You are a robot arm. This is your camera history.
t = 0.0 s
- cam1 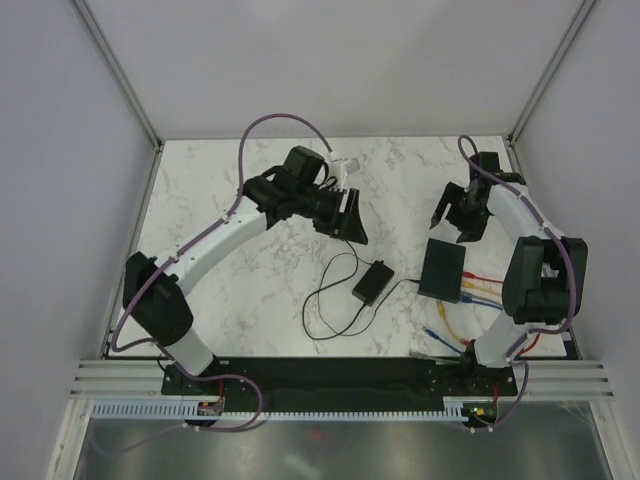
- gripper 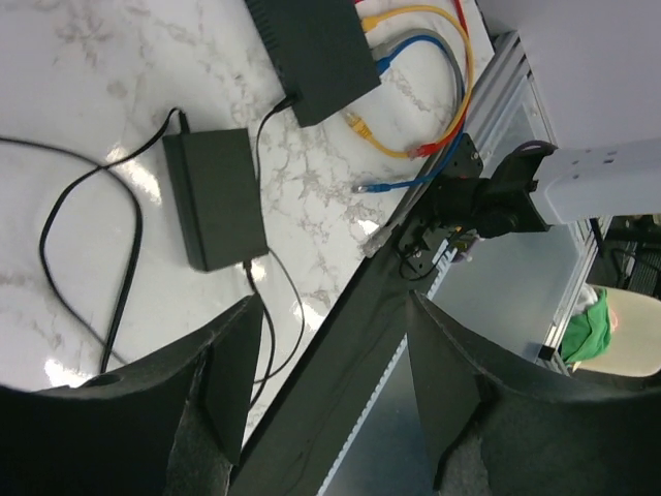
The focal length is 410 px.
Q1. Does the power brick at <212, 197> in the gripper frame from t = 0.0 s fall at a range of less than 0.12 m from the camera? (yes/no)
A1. no

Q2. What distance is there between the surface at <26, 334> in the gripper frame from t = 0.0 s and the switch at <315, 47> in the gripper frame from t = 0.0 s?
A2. 0.317 m

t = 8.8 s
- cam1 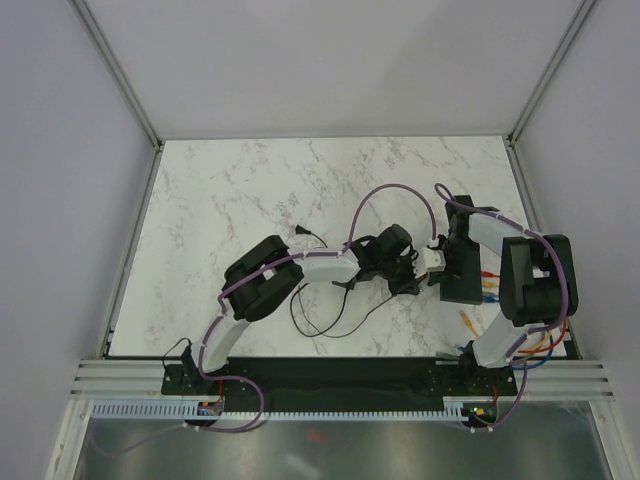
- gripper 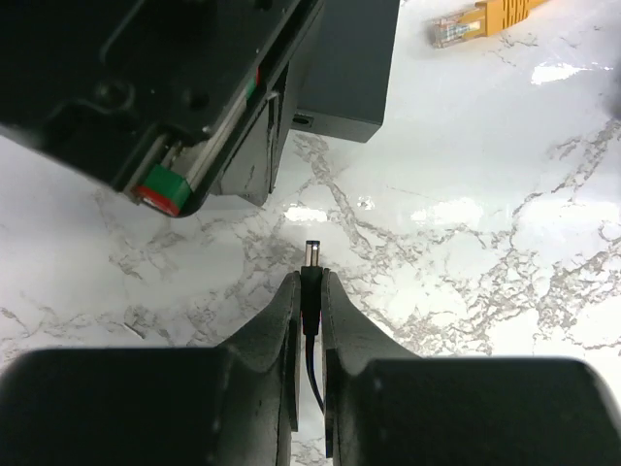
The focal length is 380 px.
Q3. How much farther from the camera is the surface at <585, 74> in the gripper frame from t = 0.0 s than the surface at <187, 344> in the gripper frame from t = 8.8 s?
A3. 0.471 m

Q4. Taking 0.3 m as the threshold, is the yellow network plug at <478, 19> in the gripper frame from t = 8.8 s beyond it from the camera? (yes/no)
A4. no

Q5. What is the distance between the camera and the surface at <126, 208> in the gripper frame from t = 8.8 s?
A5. 0.147 m

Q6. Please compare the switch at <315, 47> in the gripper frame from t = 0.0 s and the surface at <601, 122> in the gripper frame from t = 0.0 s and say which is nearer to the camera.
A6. the switch at <315, 47> in the gripper frame from t = 0.0 s

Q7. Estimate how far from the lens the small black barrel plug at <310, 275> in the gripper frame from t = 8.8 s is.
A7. 0.137 m

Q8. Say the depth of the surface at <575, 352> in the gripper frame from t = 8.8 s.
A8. 0.170 m

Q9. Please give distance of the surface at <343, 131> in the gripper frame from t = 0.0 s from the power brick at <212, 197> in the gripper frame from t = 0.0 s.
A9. 0.178 m

